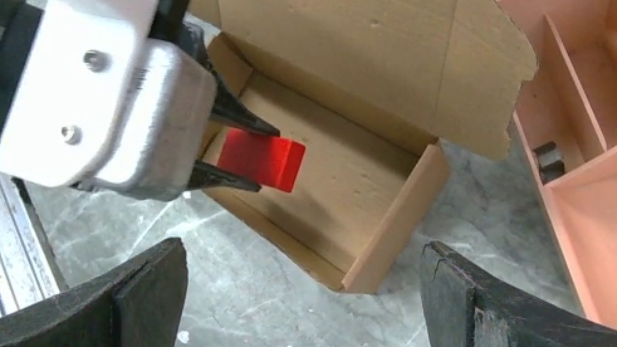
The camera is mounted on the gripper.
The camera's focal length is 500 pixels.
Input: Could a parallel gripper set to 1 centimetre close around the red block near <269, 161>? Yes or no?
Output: No
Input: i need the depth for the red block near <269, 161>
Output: Roughly 28.0 centimetres
